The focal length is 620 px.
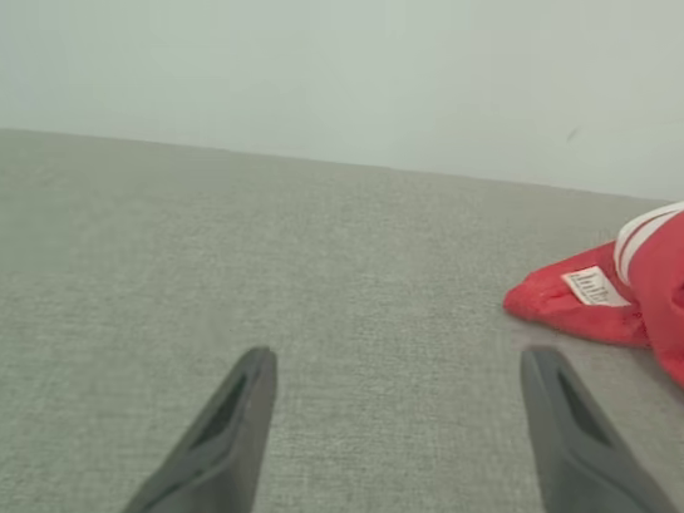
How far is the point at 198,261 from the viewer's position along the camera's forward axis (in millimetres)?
306

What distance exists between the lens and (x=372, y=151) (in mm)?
644

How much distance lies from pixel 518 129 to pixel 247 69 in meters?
0.27

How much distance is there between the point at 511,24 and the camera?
0.59 m

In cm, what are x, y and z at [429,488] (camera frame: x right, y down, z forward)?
(3.0, 7.9, 19.8)

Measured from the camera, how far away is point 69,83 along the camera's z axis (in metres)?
0.62

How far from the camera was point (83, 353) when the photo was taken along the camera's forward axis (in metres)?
0.24

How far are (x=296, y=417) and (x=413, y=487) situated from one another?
5.1 centimetres

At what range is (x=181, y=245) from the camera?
1.046 ft

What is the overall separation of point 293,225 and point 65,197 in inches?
5.07

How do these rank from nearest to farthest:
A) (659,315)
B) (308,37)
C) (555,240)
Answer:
(659,315) → (555,240) → (308,37)

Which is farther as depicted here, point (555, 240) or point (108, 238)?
point (555, 240)

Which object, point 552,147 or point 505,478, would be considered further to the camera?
point 552,147

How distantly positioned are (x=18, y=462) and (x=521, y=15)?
0.56 meters

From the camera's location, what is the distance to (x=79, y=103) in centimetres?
62.4

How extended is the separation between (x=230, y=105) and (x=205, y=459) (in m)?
0.58

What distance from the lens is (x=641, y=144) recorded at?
2.086ft

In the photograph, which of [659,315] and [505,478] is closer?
[505,478]

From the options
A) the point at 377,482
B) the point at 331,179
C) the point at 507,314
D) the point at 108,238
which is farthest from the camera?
the point at 331,179

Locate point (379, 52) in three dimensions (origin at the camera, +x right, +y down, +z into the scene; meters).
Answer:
(0.037, -0.191, 0.604)

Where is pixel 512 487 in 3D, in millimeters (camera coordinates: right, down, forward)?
(60, 81, 200)

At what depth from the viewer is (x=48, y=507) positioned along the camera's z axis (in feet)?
0.60

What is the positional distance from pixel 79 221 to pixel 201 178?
0.09 meters
